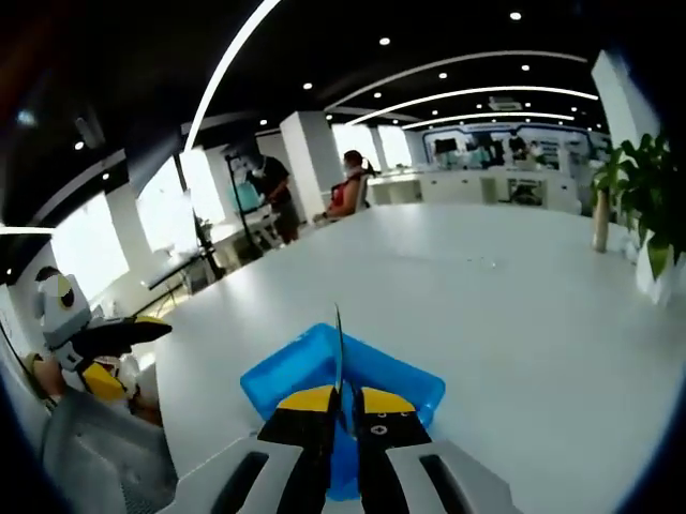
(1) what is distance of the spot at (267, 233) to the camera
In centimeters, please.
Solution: I'd say 230.3 centimeters.
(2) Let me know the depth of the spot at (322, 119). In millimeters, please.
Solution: I'd say 3441 millimeters.
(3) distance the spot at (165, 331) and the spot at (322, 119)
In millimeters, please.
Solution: Best guess: 4420 millimeters.
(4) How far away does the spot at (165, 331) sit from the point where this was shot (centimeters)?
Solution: Looks like 17.6 centimeters.
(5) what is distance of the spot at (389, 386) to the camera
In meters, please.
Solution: The depth is 0.199 meters.
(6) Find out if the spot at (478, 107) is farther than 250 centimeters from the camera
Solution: yes
